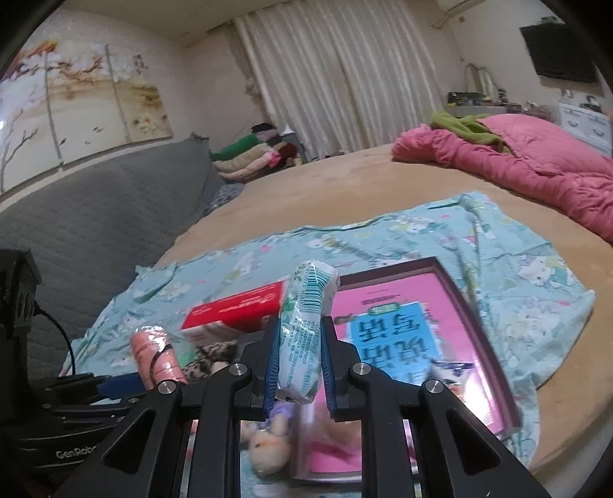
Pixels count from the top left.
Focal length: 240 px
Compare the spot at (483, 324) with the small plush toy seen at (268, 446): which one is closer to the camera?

Looks like the small plush toy seen at (268, 446).

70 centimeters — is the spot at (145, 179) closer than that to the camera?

No.

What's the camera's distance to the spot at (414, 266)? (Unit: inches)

Roughly 14.3 inches.

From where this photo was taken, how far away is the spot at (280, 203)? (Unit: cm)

99.1 centimeters, roughly.

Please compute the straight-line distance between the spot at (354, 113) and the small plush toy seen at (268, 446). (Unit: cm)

Approximately 296.7 centimeters.

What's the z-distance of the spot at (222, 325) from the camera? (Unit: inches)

Roughly 12.1 inches from the viewpoint.

